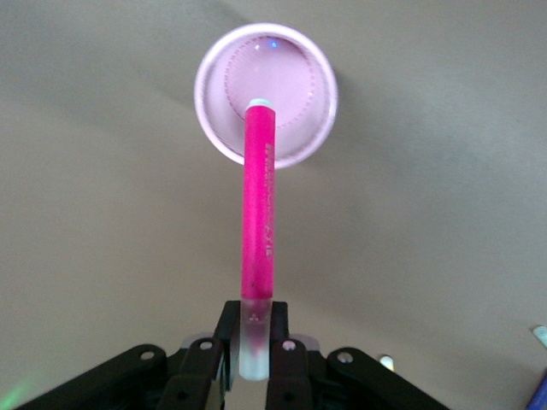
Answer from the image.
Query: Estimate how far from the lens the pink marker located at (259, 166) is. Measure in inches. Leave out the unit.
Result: 5.8
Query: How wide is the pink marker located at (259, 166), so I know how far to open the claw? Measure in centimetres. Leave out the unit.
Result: 1.4
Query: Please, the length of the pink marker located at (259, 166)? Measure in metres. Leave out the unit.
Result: 0.124
